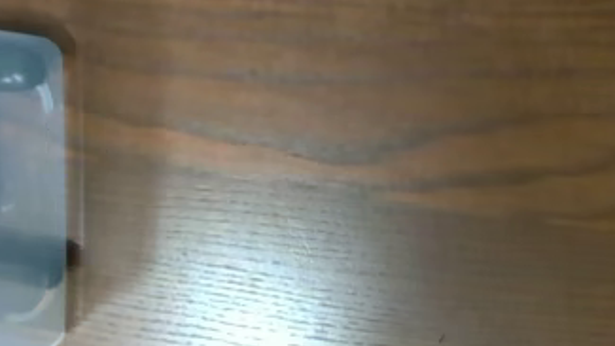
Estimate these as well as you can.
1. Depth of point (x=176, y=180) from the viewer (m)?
About 0.307 m
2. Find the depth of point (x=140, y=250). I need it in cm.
About 31.9 cm
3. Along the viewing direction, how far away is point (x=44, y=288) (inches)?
About 12.8 in
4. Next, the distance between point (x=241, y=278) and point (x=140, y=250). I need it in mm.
About 55 mm
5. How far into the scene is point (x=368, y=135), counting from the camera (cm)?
About 28.1 cm
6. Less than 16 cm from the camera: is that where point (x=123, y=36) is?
No
